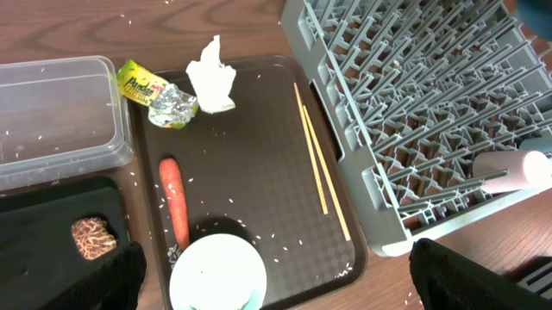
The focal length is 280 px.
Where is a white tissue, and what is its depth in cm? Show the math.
Location: (211, 74)
Edges: (202, 50), (226, 110)
Size in the image = √((226 - 202)² + (110 - 50)²) = 65 px
Physical size ≈ 10.8 cm
Distance from the camera = focal length · physical size / size in the image = 280 · 10.8 / 65 = 46.5 cm
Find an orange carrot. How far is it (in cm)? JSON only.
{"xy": [169, 170], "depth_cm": 40.1}
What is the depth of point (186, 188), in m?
0.424
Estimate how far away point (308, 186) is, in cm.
46.0
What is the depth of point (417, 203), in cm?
46.9
